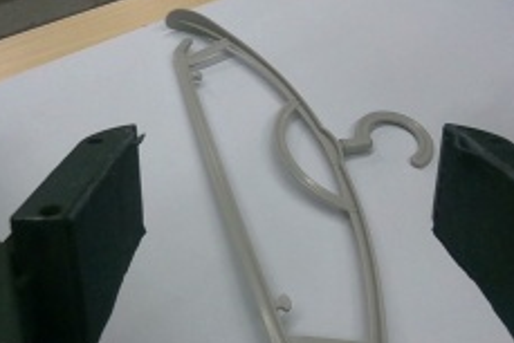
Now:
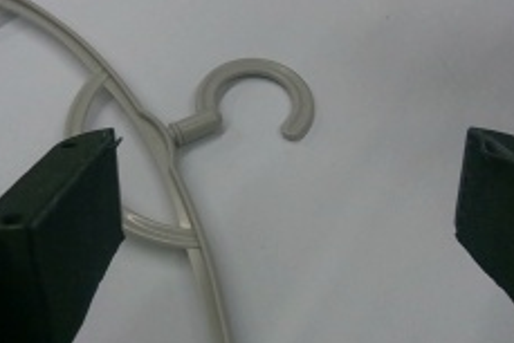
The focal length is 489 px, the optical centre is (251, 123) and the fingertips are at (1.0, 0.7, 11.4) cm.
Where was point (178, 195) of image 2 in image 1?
[344, 181]
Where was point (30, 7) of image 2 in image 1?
[248, 51]
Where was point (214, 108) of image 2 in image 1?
[367, 137]
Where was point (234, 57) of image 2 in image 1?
[383, 109]
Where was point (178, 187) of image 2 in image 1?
[344, 176]
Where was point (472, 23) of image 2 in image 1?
out of view
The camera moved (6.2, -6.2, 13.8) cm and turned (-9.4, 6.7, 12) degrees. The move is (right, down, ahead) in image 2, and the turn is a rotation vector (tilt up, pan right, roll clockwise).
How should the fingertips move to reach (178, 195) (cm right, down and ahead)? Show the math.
Match in image 1: (344, 181)
Lens distortion: small
Corrected for the turn = (344, 181) rotated by (9.4, -6.7, -12) degrees = (287, 86)
Shift in x = 287 − 178 = 109 px
Pixels from centre = 287 − 251 = 36 px
Depth = (focal length × move right − pixels from centre × move ahead) / shift = (489 × 6.2 − 36 × 13.8) / 109 = (3031.8 − 496.8) / 109 = 2535 / 109 = 23.3 cm
Right of the camera = (x − centre x) × depth / focal length = (178 − 251) × 23.3 / 489 = -3.5 cm
Down from the camera = (y − centre y) × depth / focal length = (195 − 123) × 23.3 / 489 = 3.4 cm
Offset = (right, down, depth) − fingertips = (-3.5, 3.4, 23.3) − (1.0, 0.7, 11.4) = (-4.5, 2.7, 11.9) cm
Between the fingers? no
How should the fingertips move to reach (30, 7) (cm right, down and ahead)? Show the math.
Match in image 1: (248, 51)
Lens distortion: small
Corrected for the turn = (248, 51) rotated by (9.4, -6.7, -12) degrees = (165, -26)
Shift in x = 165 − 30 = 135 px
Pixels from centre = 165 − 251 = -86 px
Depth = (focal length × move right − pixels from centre × move ahead) / shift = (489 × 6.2 − (-86) × 13.8) / 135 = (3031.8 − (-1186.8)) / 135 = 4218.6 / 135 = 31.2 cm
Right of the camera ≈ -14.3 cm
Down from the camera ≈ -7.5 cm
Offset = (right, down, depth) − fingertips = (-14.3, -7.5, 31.2) − (1.0, 0.7, 11.4) = (-15.3, -8.2, 19.8) cm
Between the fingers? no
